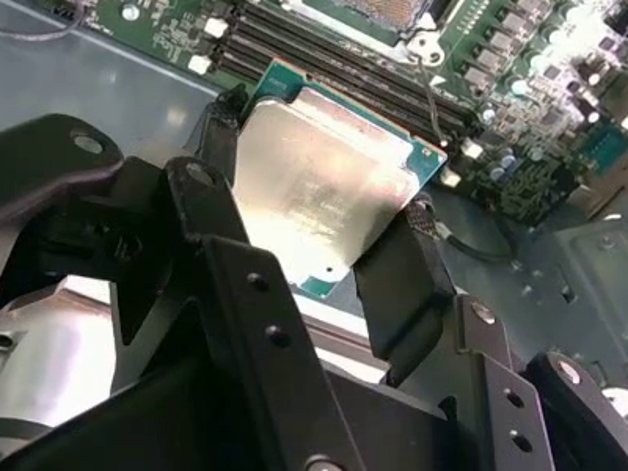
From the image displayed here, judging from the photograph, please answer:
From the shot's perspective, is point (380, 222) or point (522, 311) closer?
point (380, 222)

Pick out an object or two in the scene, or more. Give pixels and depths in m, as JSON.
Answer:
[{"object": "cpu", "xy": [319, 165], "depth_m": 0.145}]

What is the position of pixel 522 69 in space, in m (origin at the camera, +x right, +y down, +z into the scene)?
(0.106, -0.085, 0.322)

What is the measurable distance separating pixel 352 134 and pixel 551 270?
0.674 ft

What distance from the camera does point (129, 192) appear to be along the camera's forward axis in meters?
0.109

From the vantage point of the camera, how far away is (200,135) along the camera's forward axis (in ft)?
0.477

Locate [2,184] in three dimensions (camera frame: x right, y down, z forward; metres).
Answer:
(-0.044, -0.007, 0.085)

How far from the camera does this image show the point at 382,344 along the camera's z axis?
0.142 metres

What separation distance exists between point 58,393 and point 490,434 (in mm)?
367

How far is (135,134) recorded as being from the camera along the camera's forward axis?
25.7 centimetres

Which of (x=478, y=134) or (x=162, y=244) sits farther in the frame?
(x=478, y=134)

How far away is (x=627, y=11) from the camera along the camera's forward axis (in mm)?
306

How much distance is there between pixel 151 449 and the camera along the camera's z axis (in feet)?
0.220

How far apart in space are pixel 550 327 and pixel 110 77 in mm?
235

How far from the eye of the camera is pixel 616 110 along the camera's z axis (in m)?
0.320

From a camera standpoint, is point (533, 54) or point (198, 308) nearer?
point (198, 308)

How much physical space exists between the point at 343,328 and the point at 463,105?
165mm

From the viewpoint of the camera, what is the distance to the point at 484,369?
0.103 meters
